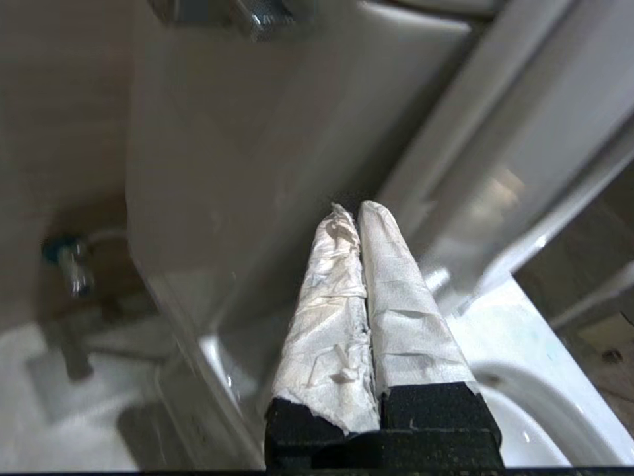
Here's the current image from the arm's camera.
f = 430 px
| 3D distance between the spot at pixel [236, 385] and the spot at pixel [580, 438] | 399mm |
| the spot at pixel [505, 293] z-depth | 541mm |
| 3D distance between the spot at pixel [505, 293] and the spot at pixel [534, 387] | 114mm |
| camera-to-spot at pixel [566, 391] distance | 485mm |
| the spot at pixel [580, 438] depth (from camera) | 477mm |
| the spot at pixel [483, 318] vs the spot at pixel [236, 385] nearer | the spot at pixel [236, 385] |
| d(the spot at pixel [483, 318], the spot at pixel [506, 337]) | 34mm |
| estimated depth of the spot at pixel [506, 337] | 498mm |
